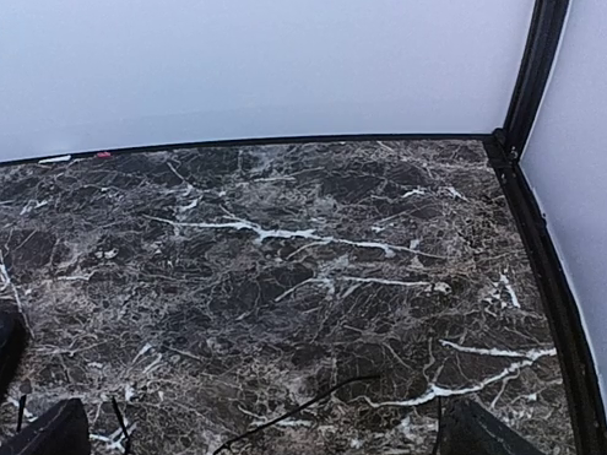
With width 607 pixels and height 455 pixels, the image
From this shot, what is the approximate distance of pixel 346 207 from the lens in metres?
0.458

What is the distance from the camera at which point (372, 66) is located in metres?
0.480

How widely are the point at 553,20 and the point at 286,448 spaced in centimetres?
52.4

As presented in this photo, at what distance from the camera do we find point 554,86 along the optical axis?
0.447m

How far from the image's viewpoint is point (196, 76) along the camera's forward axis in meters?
0.484

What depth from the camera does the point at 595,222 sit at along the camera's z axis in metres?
0.388

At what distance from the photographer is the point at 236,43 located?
45.2cm

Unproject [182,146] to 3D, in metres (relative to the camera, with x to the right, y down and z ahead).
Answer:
(-0.163, -0.110, 0.545)

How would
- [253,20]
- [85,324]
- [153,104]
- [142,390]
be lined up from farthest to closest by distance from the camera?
[153,104] > [253,20] > [85,324] > [142,390]

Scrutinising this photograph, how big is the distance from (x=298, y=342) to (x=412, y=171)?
251 mm

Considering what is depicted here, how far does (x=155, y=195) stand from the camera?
48.2 cm

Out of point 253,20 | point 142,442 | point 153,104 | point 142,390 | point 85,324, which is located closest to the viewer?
point 142,442

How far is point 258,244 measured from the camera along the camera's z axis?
43.0cm

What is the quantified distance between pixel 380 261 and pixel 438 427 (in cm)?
17.0

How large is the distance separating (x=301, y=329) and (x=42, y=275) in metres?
0.298

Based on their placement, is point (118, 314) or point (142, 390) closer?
point (142, 390)

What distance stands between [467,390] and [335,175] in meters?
0.279

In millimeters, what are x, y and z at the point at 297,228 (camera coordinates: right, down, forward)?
(-6, 1, 442)

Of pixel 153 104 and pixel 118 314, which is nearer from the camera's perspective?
pixel 118 314

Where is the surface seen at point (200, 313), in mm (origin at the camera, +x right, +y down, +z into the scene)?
(-96, 81, 381)

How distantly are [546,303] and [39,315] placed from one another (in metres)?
0.522

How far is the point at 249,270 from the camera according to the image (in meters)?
0.410
